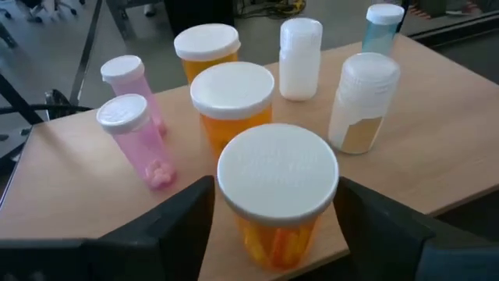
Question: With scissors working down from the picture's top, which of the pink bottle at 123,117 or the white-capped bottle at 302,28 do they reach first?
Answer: the white-capped bottle

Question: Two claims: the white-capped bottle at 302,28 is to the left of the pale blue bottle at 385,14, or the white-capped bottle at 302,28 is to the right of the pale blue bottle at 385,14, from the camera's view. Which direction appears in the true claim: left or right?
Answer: left

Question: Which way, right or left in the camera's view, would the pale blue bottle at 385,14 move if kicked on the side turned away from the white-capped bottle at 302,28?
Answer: left

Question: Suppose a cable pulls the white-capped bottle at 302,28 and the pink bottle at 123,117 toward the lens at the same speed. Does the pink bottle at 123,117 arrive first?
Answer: yes

